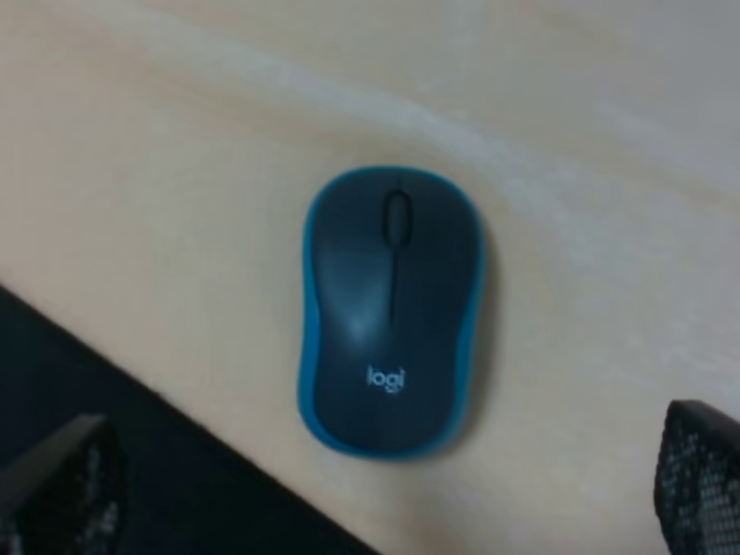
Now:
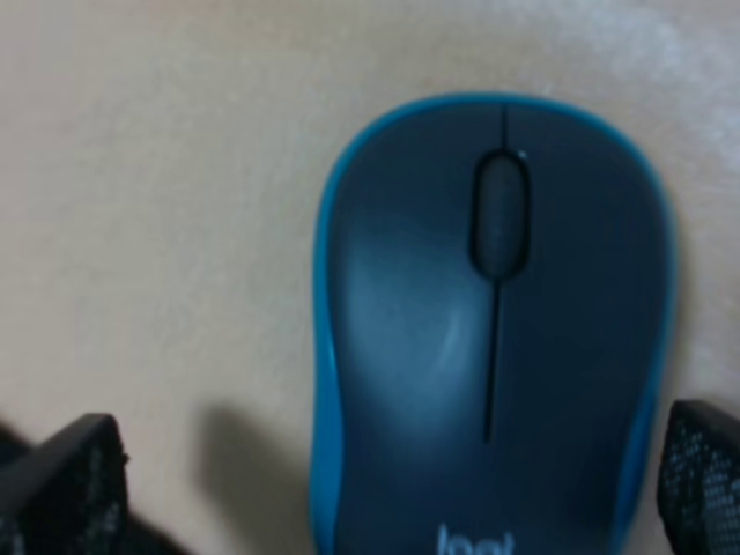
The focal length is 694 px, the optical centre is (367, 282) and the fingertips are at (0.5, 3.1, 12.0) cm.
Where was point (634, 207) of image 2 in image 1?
[458, 217]
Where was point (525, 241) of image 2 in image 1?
[407, 231]
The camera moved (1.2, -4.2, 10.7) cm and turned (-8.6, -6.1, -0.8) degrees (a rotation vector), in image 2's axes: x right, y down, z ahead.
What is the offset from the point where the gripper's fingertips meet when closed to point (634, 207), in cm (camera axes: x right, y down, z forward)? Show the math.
In image 1: (458, 217)
Lens distortion: small
Corrected for the turn = (458, 217) rotated by (8.6, 6.1, 0.8) degrees = (540, 109)
Disparity in y = 109 - 207 = -98 px
Pixels from centre = 109 - 282 = -173 px
Depth = (focal length · move down - pixels from centre · move ahead) / disparity = (694 · (-4.2) - (-173) · 10.7) / (-98) = (-2914.8 - (-1851.1)) / (-98) = -1063.7 / (-98) = 10.9 cm
Right of the camera = (x - centre x) · depth / focal length = (634 - 367) · 10.9 / 694 = 4.2 cm
Down from the camera = (y - centre y) · depth / focal length = (207 - 282) · 10.9 / 694 = -1.2 cm
From the fingertips = (right, down, depth) - fingertips = (4.2, -1.2, 10.9) - (0.5, 3.1, 12.0) = (3.7, -4.3, -1.1) cm
Between the fingers? no
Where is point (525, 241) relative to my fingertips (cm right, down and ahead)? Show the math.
In image 1: (407, 231)
Lens distortion: small
Corrected for the turn = (407, 231) rotated by (8.6, 6.1, 0.8) degrees = (485, 124)
Disparity in y = 124 - 241 = -117 px
Pixels from centre = 124 - 282 = -158 px
Depth = (focal length · move down - pixels from centre · move ahead) / disparity = (694 · (-4.2) - (-158) · 10.7) / (-117) = (-2914.8 - (-1690.6)) / (-117) = -1224.2 / (-117) = 10.5 cm
Right of the camera = (x - centre x) · depth / focal length = (525 - 367) · 10.5 / 694 = 2.4 cm
Down from the camera = (y - centre y) · depth / focal length = (241 - 282) · 10.5 / 694 = -0.6 cm
From the fingertips = (right, down, depth) - fingertips = (2.4, -0.6, 10.5) - (0.5, 3.1, 12.0) = (1.9, -3.7, -1.5) cm
Between the fingers? no
